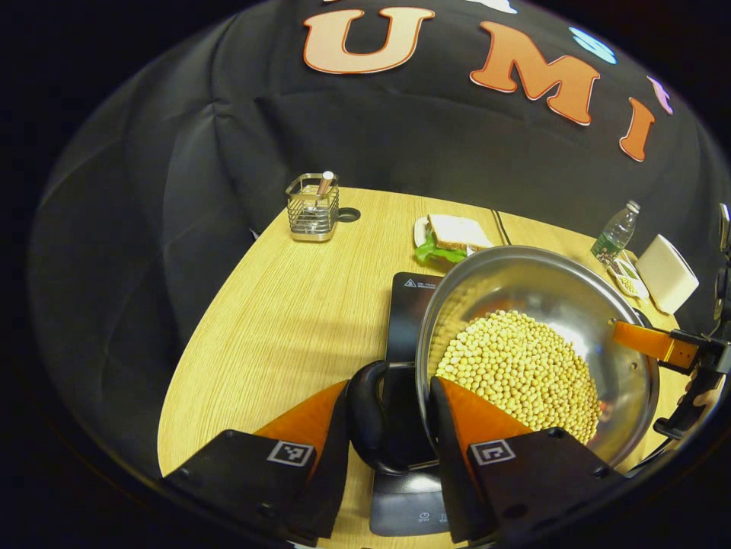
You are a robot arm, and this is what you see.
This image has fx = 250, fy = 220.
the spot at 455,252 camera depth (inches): 14.5
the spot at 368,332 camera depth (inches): 11.2
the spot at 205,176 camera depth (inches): 19.5
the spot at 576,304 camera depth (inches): 6.9
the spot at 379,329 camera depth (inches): 11.2
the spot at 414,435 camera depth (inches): 4.9
